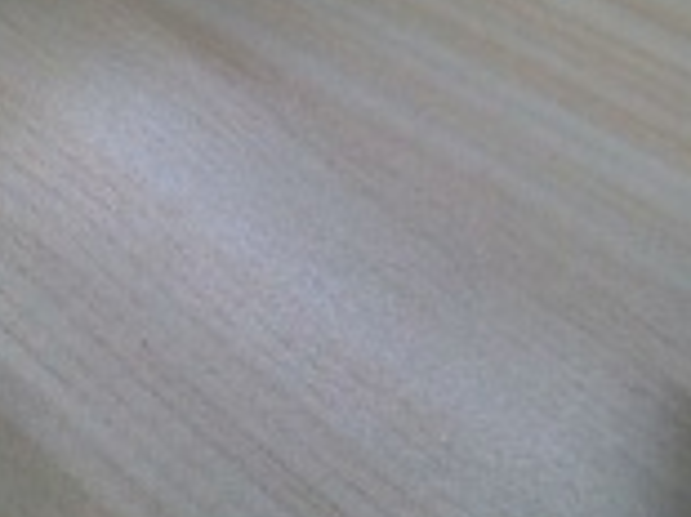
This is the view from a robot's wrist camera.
distance camera to point (488, 176) (cm): 11.9
point (403, 381) camera range (cm): 10.6
point (292, 488) distance from viewpoint (cm): 10.0
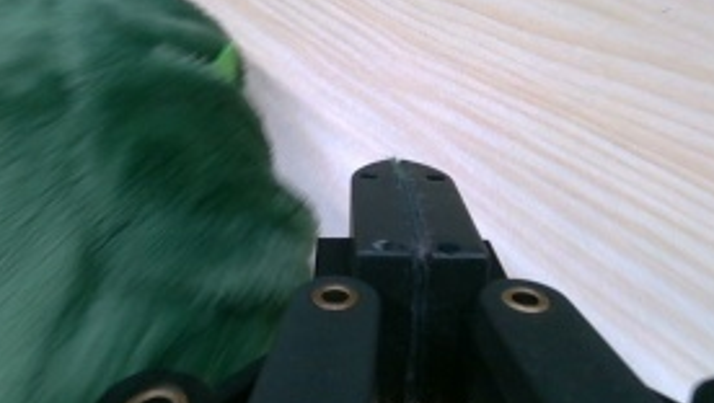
distance camera to point (668, 135) (cm): 18.1
point (557, 195) camera range (cm): 17.2
point (549, 114) distance from viewpoint (cm): 18.8
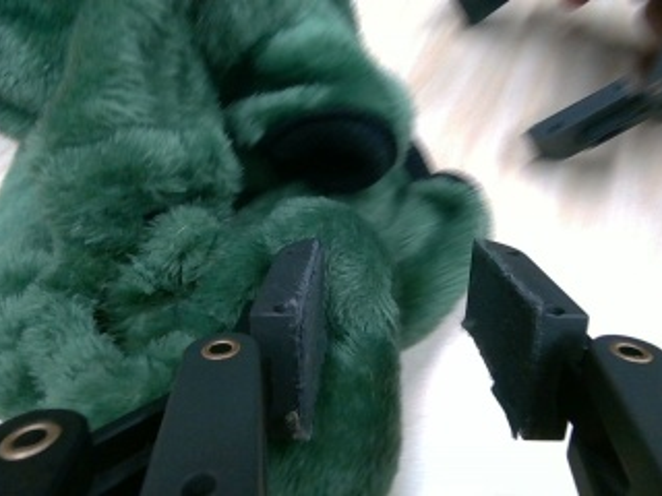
distance camera to point (301, 346) (cm): 7.2
point (592, 151) camera range (cm): 20.1
the cloth @ (145, 207) distance from viewpoint (cm): 11.1
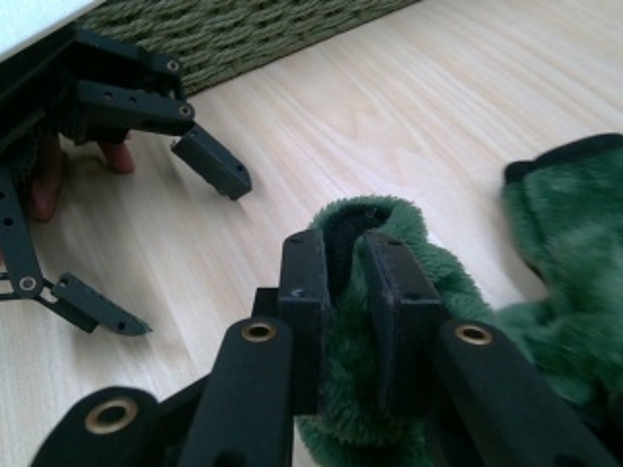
distance camera to point (201, 65) (cm): 26.0
point (476, 183) camera range (cm): 21.7
point (166, 35) distance from viewpoint (cm): 23.7
